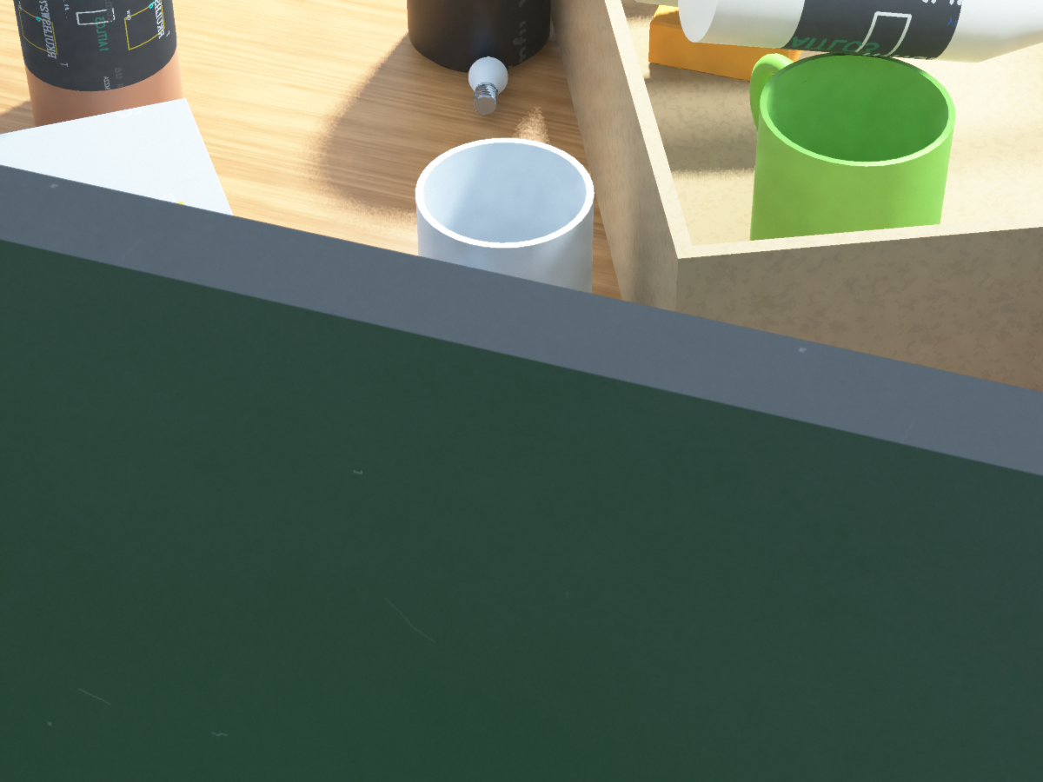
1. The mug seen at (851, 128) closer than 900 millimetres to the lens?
No
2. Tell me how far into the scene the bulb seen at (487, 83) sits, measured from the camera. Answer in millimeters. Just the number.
1214
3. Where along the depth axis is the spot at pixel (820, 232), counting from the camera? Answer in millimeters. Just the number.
1084
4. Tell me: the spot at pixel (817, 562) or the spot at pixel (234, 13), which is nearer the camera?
spot at pixel (817, 562)
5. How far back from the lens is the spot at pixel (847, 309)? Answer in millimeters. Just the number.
977
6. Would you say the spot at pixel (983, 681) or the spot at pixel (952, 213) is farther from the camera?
spot at pixel (952, 213)
